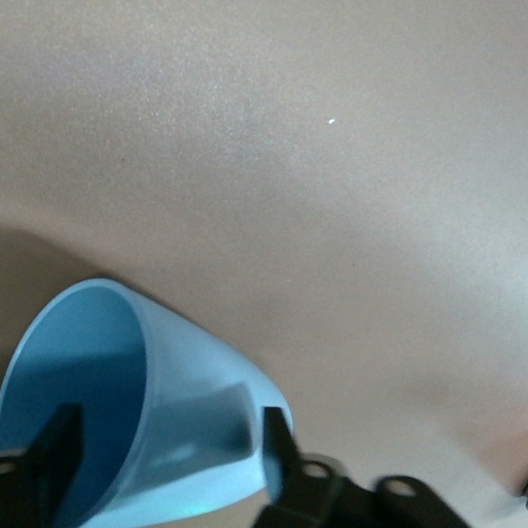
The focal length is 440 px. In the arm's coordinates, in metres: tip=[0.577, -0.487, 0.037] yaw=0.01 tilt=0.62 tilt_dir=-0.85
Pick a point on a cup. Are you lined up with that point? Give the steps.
Cup: at (162, 420)
Going straight down, the gripper lands at: (171, 441)
Gap right in the image ≈ -0.011 m
Gap up in the image ≈ 0.043 m
Image right, in the arm's axes = (cos(yaw), sin(yaw)) = (cos(0.01), sin(0.01)) = (1.000, 0.010)
Image up, in the arm's axes = (-sin(yaw), cos(yaw)) = (-0.010, 1.000)
Move = gap right × image right + gap up × image up = -0.011 × (1.000, 0.010) + 0.043 × (-0.010, 1.000) = (-0.011, 0.043) m
New position = tip + move = (0.577, -0.487) + (-0.011, 0.043) = (0.566, -0.444) m
Distance to move = √((-0.011)² + 0.043²) = 0.044 m
Lined up (within 0.02 m)? 0.044 ≥ 0.02, so no
